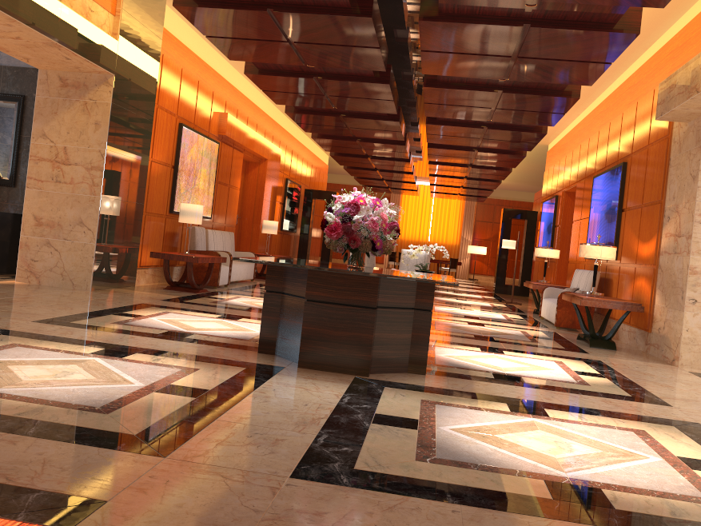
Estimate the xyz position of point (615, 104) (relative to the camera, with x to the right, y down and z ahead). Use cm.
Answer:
(438, -263, 1178)

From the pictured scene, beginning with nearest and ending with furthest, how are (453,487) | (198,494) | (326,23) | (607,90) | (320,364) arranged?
(198,494)
(453,487)
(320,364)
(326,23)
(607,90)

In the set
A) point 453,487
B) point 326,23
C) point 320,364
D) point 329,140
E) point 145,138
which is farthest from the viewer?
point 329,140

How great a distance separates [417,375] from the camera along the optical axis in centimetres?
538

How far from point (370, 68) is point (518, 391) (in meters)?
5.48

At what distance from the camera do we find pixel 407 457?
3.21 metres

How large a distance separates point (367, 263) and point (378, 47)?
9.41ft

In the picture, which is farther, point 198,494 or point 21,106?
point 21,106

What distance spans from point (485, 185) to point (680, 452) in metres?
18.9

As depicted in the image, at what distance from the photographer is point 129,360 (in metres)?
4.68

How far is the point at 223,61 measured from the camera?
43.2 feet

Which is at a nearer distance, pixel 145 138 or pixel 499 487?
pixel 499 487

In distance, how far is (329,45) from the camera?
8.42m

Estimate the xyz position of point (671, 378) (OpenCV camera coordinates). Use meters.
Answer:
(3.01, 1.08, 6.78)

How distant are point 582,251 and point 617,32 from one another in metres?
3.09

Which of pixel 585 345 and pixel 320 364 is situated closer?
pixel 320 364

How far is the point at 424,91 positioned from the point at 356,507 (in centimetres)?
857

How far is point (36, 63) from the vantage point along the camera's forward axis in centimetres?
856

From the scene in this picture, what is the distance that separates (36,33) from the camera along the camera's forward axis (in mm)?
7099

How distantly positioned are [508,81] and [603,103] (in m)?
3.90

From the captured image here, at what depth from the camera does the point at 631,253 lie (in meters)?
9.83

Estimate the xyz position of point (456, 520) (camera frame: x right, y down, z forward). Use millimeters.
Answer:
(367, 899, 2514)

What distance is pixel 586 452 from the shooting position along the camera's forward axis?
12.1ft
